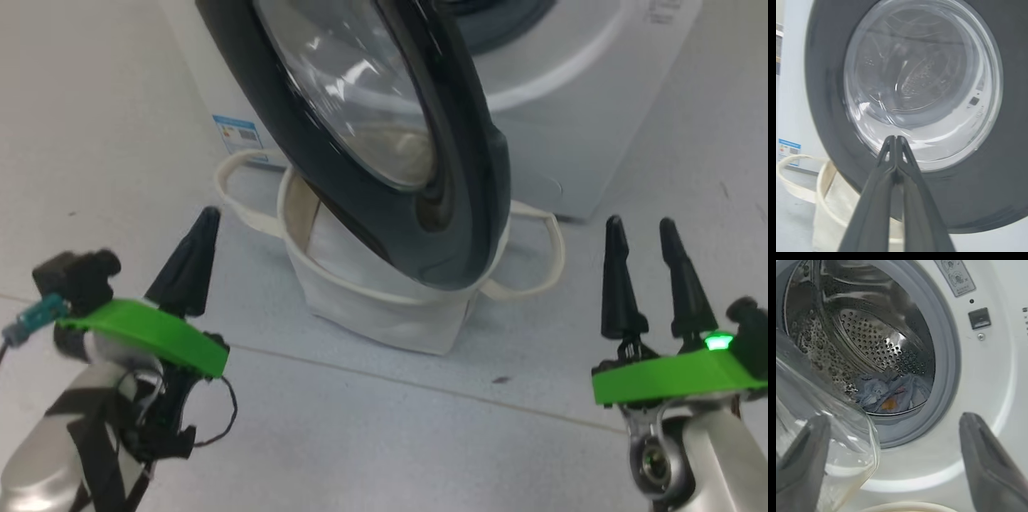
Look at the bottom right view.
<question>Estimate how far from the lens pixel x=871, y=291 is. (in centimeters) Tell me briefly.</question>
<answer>From where the picture was taken, pixel x=871, y=291 is about 77.9 centimeters away.</answer>
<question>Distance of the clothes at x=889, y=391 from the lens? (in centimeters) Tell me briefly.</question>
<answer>The distance from the camera to the clothes at x=889, y=391 is 62.8 centimeters.</answer>
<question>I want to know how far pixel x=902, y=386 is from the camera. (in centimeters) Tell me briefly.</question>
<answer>The distance from the camera to pixel x=902, y=386 is 64.9 centimeters.</answer>
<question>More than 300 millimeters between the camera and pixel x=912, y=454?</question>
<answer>Yes.</answer>
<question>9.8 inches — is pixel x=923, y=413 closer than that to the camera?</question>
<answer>No.</answer>
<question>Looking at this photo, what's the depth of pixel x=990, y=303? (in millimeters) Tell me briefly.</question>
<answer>Pixel x=990, y=303 has a depth from the camera of 375 millimeters.</answer>
